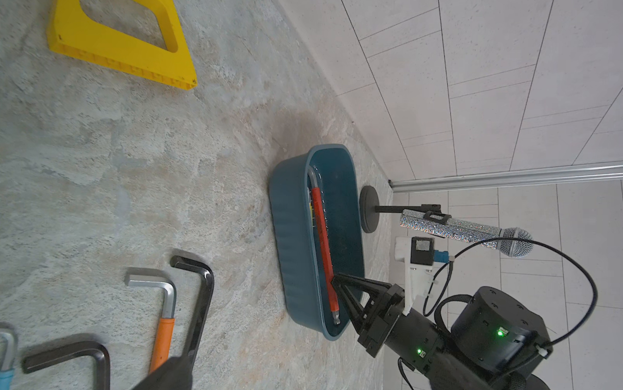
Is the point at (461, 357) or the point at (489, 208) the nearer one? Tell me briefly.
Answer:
The closer one is the point at (461, 357).
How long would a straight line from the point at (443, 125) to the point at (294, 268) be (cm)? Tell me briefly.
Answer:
I get 48.7 centimetres.
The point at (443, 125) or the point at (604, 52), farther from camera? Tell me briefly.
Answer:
That's the point at (443, 125).
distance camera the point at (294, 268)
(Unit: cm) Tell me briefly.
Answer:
The camera is 32.3 centimetres from the point at (294, 268).
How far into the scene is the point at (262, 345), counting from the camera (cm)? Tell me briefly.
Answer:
Close to 30.8 centimetres.
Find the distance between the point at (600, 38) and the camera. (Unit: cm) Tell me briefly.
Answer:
The camera is 38.7 centimetres from the point at (600, 38).
